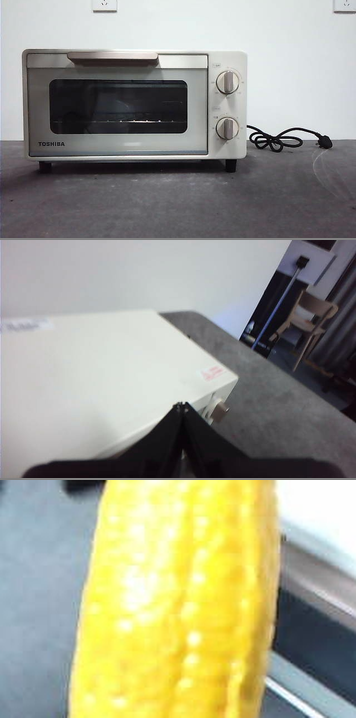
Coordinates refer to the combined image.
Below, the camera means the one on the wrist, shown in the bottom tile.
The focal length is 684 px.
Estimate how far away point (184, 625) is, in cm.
10.8
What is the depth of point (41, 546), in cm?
71.7
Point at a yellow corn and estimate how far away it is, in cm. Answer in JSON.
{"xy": [175, 653], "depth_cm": 10.8}
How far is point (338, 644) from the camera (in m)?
0.440
